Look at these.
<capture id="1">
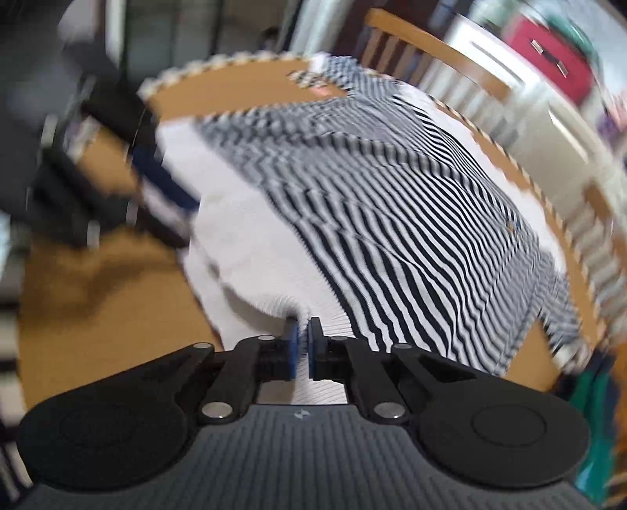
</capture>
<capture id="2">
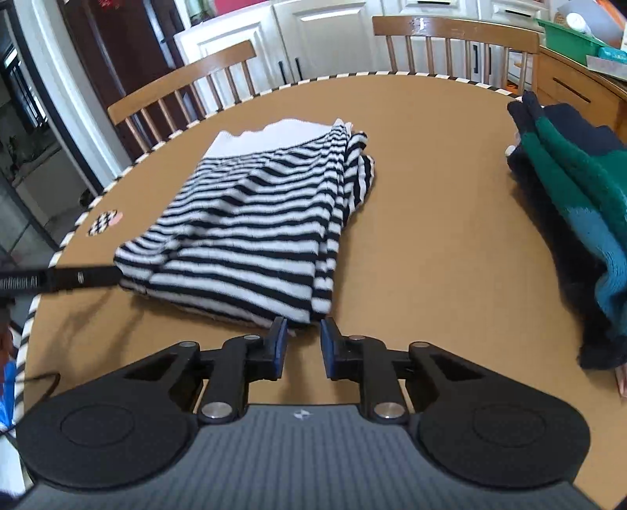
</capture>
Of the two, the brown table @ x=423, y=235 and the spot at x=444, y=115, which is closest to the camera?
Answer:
Looks like the brown table @ x=423, y=235.
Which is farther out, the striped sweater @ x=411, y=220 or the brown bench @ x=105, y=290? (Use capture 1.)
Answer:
I'd go with the striped sweater.
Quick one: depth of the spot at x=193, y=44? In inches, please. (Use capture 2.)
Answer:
Close to 36.8in.
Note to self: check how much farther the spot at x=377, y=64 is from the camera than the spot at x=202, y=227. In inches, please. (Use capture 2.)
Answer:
Just about 30.2in.
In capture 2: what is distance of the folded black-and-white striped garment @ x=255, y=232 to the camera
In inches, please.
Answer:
The camera is 9.5in from the folded black-and-white striped garment @ x=255, y=232.
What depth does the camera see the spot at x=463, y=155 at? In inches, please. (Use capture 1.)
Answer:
Maybe 16.1in.
